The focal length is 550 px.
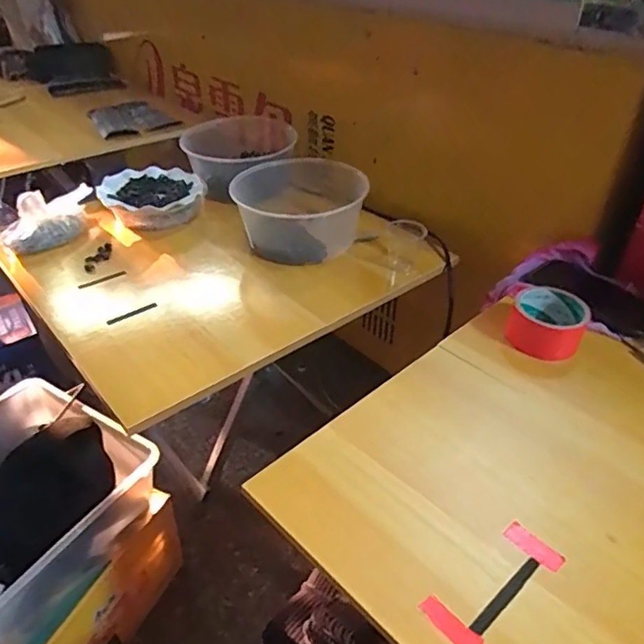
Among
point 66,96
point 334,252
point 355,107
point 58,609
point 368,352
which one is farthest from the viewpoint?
point 66,96

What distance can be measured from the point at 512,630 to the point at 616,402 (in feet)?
0.980

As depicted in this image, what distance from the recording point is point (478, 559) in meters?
0.463

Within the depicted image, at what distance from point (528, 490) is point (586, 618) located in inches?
4.58

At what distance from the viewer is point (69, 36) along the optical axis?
77.76 inches

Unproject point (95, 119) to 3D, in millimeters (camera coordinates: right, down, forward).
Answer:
(-583, -521, 1435)

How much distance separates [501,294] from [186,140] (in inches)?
33.23

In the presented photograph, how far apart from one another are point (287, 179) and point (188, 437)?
2.127ft

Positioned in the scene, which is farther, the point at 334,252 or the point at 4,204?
the point at 4,204

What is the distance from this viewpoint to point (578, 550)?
1.521 ft

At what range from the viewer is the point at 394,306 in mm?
1254

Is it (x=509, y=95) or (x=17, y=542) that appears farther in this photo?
(x=509, y=95)

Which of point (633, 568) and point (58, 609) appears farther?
point (58, 609)

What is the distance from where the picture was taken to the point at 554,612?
0.425 meters

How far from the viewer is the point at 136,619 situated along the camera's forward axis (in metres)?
0.921

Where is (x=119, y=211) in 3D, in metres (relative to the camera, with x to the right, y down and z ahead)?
(-0.370, -0.201, 1.017)

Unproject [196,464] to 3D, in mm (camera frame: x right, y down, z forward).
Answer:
(-298, 338, 1314)

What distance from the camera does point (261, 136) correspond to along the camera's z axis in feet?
4.393

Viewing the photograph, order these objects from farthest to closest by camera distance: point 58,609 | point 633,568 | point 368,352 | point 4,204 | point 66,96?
point 4,204, point 66,96, point 368,352, point 58,609, point 633,568

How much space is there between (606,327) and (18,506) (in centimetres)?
84.3

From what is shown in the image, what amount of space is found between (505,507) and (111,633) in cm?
69.0

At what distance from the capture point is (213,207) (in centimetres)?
109.6

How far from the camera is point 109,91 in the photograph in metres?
1.705
